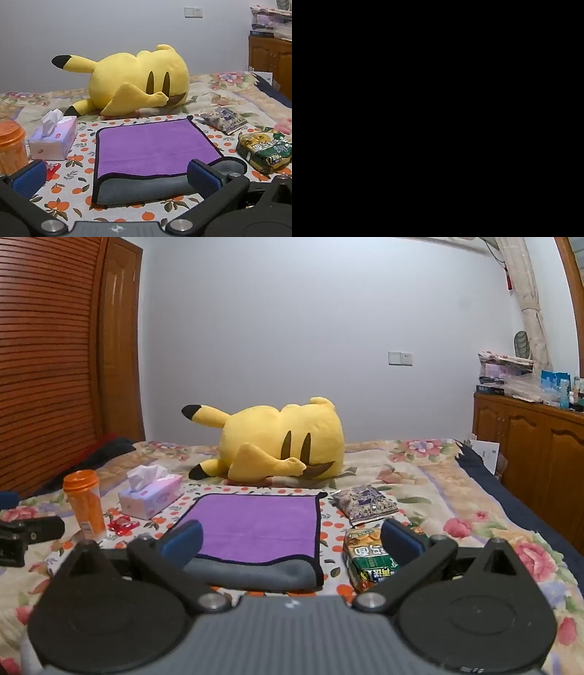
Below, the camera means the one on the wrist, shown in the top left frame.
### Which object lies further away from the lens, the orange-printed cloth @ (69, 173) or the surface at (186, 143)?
The surface at (186, 143).

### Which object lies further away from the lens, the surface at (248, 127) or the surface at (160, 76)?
The surface at (160, 76).

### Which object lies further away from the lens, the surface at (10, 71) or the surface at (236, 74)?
The surface at (10, 71).

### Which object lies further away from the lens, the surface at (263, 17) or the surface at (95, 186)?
The surface at (263, 17).

